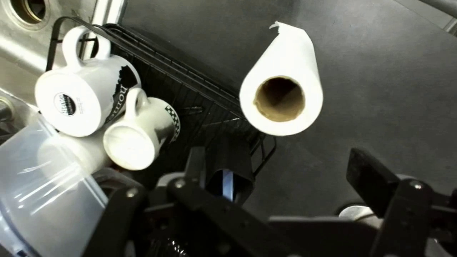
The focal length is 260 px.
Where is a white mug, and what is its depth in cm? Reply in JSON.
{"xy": [81, 90], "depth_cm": 30.0}
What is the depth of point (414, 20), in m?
0.349
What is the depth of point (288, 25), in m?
0.367
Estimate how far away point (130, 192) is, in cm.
10.3
